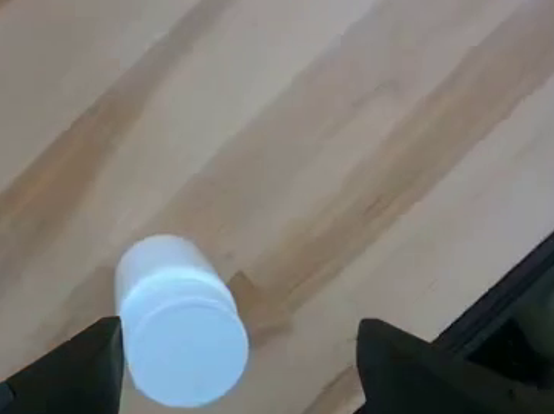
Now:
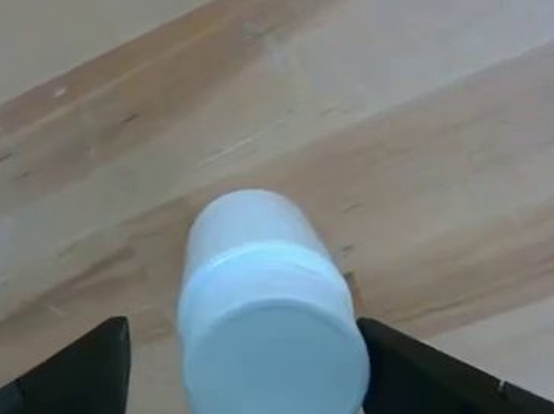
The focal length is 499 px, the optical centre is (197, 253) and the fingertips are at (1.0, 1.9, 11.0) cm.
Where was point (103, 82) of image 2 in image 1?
[9, 210]
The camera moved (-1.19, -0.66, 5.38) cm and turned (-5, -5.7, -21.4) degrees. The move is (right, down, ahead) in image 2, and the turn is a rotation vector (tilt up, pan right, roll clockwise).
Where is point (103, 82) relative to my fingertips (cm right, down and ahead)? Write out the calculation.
Same point in image 1: (9, 210)
Lens distortion: small
Without the rotation = (9, 210) rotated by (5, 5.7, 21.4) degrees = (96, 112)
Parallax in y = 112 - 82 = 30 px
Pixels from centre = 112 - 253 = -141 px
Depth = (focal length * move down - pixels from centre * move ahead) / parallax = (499 * (-0.66) - (-141) * 5.38) / 30 = (-329.34 - (-758.58)) / 30 = 429.24 / 30 = 14.3 cm
Right of the camera = (x - centre x) * depth / focal length = (103 - 197) * 14.3 / 499 = -2.7 cm
Down from the camera = (y - centre y) * depth / focal length = (82 - 253) * 14.3 / 499 = -4.9 cm
From the fingertips = (right, down, depth) - fingertips = (-2.7, -4.9, 14.3) - (1.0, 1.9, 11.0) = (-3.7, -6.8, 3.3) cm
Would the fingertips close on that exact spot? no
